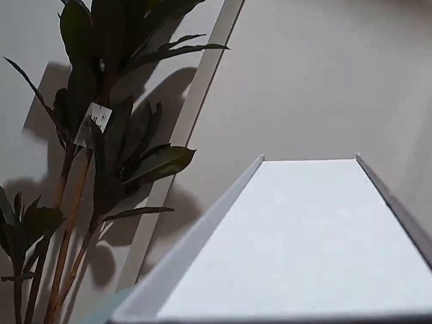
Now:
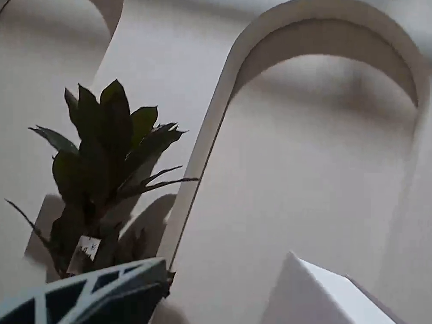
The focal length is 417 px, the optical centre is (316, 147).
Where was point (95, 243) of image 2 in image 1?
[106, 113]
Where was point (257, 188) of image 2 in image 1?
[282, 72]
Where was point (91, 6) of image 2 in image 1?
out of view
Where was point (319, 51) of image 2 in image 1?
out of view
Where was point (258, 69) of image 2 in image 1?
out of view
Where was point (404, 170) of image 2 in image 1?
out of view
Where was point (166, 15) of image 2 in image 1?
out of view
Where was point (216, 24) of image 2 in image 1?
out of view
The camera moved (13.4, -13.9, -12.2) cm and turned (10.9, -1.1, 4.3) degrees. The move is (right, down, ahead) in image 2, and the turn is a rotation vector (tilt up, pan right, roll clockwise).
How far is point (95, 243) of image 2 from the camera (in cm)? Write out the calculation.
Match in image 1: (106, 113)
Lens distortion: too large to triangulate
Estimated depth ≈ 128.8 cm
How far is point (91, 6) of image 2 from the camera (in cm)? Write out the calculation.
Match in image 1: out of view, so can't triangulate
Estimated depth ≈ 186.4 cm
